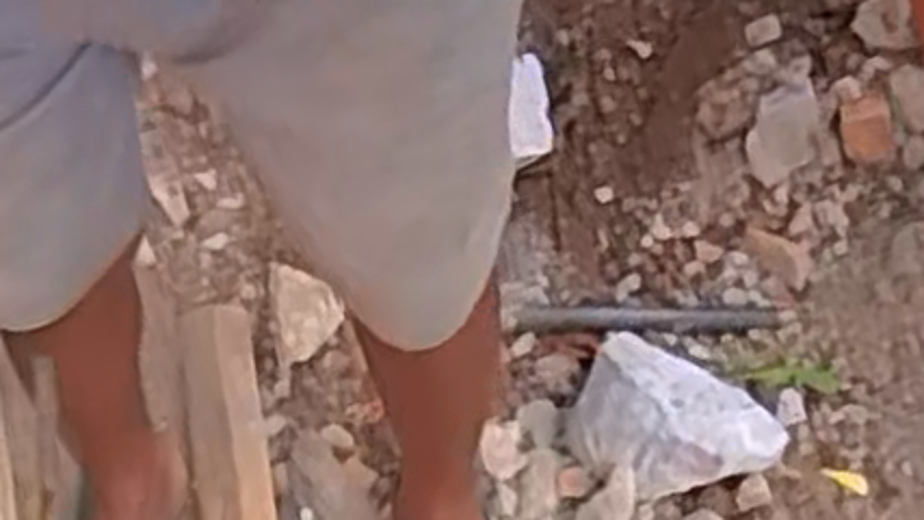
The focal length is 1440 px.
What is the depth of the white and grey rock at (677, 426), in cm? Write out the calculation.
Edge pixels: (591, 364), (777, 461)
Real size ≈ 19.2 cm
Apparent size = √((777 - 591)² + (461 - 364)²) = 210 px
Distance from the camera = focal length · real size / apparent size = 1440 · 19.2 / 210 = 131.7 cm
